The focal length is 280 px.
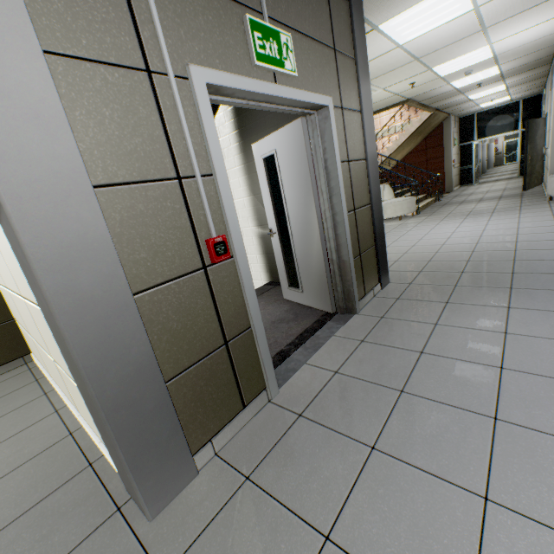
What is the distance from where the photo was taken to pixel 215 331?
5.53 ft

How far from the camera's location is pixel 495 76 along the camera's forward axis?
750cm

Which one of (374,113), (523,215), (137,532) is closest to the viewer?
(137,532)

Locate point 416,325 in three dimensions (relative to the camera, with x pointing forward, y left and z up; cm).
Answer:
(262, -132, -46)

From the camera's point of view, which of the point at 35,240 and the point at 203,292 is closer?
the point at 35,240

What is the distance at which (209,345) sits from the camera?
5.44 ft

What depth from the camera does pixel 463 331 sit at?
2.39m

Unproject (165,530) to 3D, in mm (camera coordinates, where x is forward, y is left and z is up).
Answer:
(1343, 539, -1227)

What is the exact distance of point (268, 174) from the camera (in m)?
3.40

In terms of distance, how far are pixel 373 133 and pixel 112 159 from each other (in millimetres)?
2982

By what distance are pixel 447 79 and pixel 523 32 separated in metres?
1.94

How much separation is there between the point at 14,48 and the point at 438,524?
7.97ft

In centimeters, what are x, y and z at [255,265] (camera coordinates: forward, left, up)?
(509, 39, 21)

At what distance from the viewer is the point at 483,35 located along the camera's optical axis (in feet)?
15.4

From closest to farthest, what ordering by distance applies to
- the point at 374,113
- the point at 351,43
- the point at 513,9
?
the point at 351,43 < the point at 513,9 < the point at 374,113

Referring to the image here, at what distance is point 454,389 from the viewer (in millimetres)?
1807

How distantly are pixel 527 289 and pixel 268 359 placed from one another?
2.80m

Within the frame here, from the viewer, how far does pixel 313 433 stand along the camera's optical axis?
5.58ft

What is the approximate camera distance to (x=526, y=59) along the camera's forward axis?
655 cm

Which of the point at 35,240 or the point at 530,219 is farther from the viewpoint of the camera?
the point at 530,219

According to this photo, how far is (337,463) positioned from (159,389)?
1.02 meters

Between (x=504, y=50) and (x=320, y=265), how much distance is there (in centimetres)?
661

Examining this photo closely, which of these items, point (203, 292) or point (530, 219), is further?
point (530, 219)
